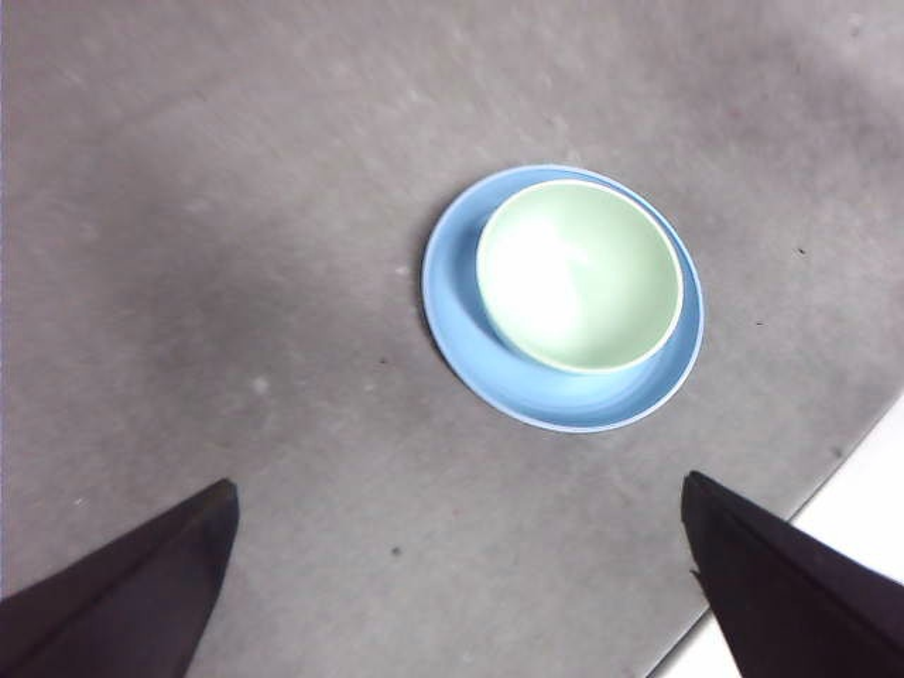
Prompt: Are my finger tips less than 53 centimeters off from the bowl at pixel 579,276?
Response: yes

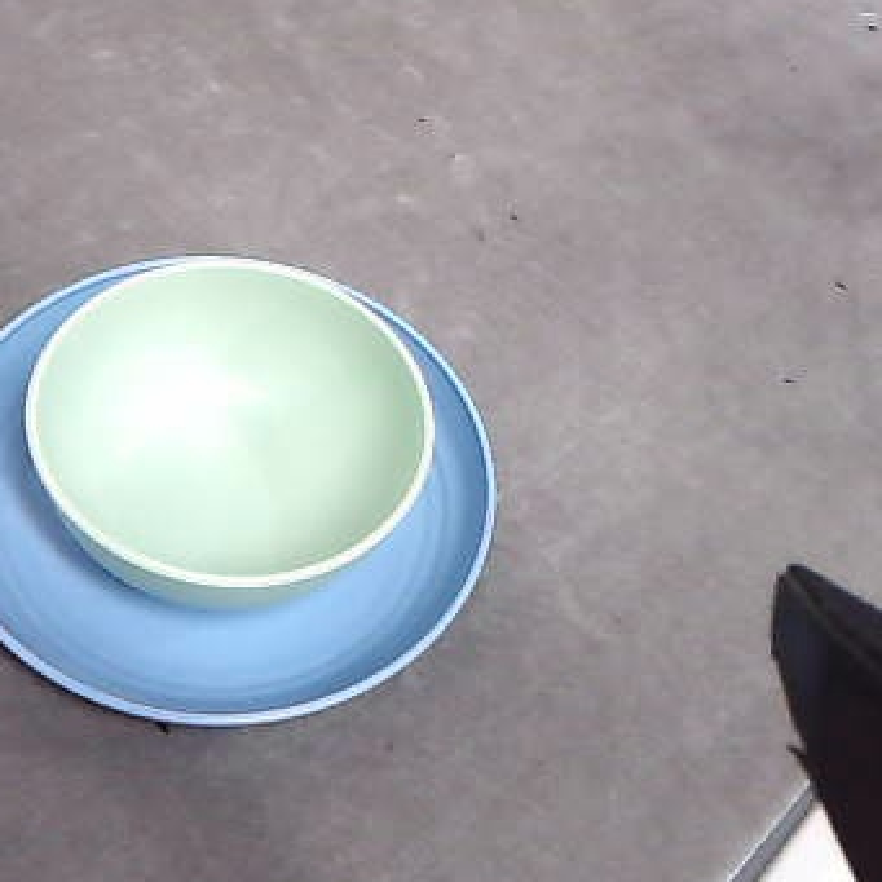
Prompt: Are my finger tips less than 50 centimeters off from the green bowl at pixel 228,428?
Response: yes

